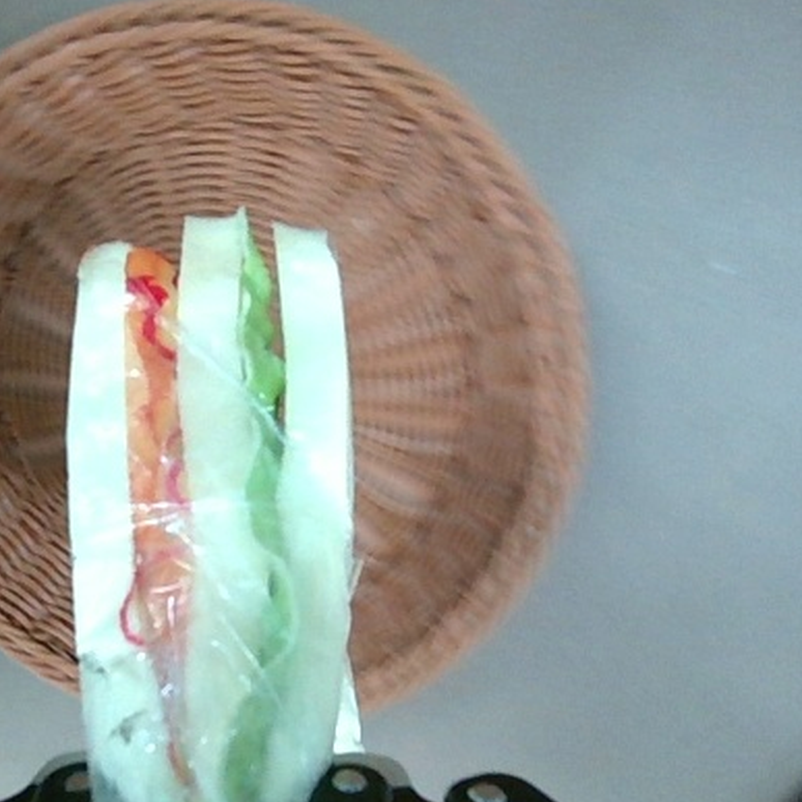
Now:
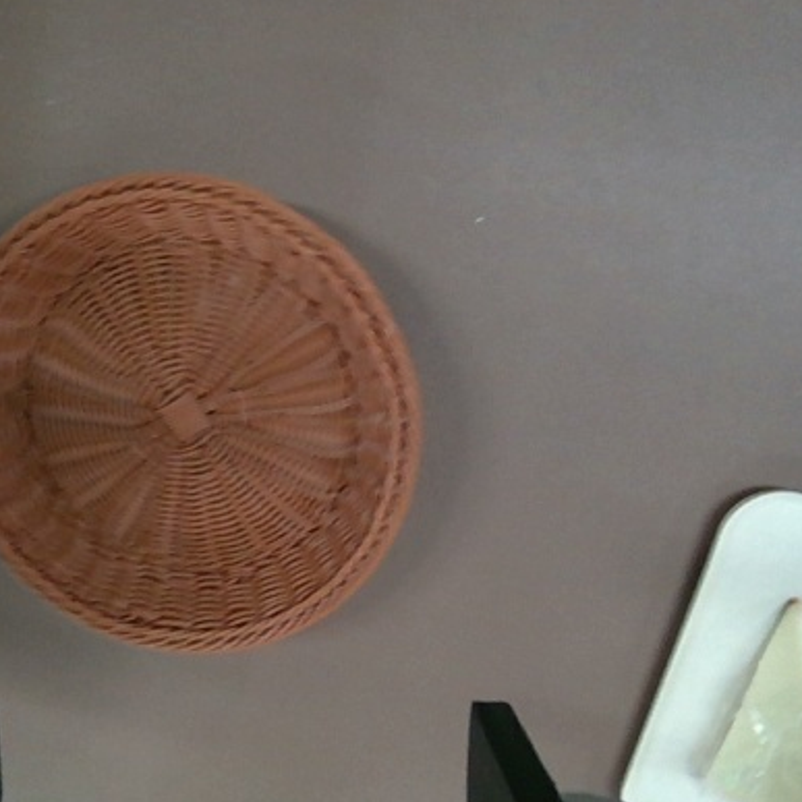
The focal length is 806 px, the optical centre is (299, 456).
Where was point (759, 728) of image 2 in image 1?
out of view
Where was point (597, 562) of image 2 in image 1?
[679, 761]
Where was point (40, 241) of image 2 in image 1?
[110, 56]
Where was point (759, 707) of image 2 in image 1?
out of view
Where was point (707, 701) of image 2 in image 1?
out of view
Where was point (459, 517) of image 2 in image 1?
[528, 645]
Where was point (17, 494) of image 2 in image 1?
out of view
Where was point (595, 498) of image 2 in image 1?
[714, 683]
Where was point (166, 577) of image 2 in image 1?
hidden
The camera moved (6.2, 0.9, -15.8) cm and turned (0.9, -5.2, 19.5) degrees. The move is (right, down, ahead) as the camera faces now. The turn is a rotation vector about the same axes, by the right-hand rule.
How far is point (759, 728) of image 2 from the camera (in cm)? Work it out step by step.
In image 1: out of view, so can't triangulate
Estimated depth ≈ 53.4 cm
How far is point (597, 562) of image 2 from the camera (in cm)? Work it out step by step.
In image 1: (679, 761)
Lens distortion: small
Without the rotation = (679, 761) rotated by (-0.9, 5.2, -19.5) degrees = (863, 626)
Parallax in x = 863 - 597 = 266 px
Pixels from centre = 863 - 299 = 564 px
Depth = (focal length × move right - pixels from centre × move ahead) / parallax = (806 × 6.2 - 564 × (-15.8)) / 266 = (4997.2 - (-8911.2)) / 266 = 13908.4 / 266 = 52.3 cm
